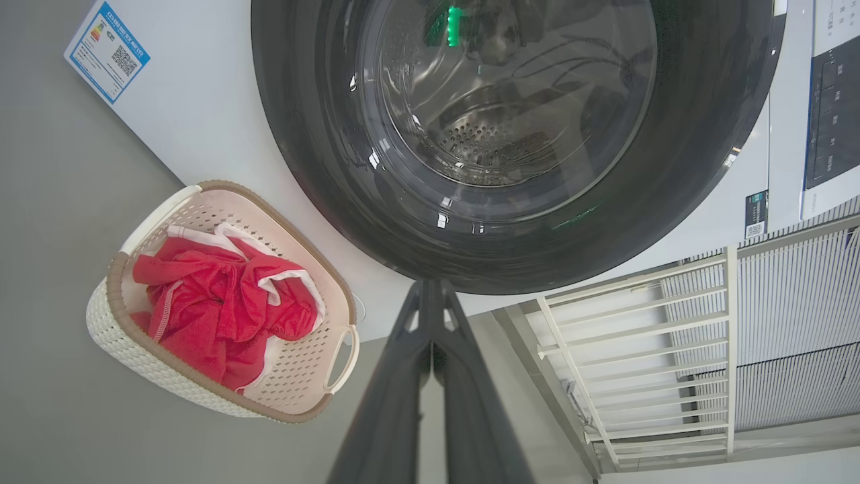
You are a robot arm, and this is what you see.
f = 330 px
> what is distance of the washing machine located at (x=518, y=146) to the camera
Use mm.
About 394 mm.
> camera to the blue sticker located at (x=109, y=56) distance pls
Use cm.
That's 36 cm.
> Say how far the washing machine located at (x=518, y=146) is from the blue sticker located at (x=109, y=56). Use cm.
50 cm or so.
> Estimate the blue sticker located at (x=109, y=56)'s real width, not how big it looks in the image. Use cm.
7 cm or so.
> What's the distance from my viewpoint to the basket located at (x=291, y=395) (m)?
The camera is 0.43 m from the basket located at (x=291, y=395).
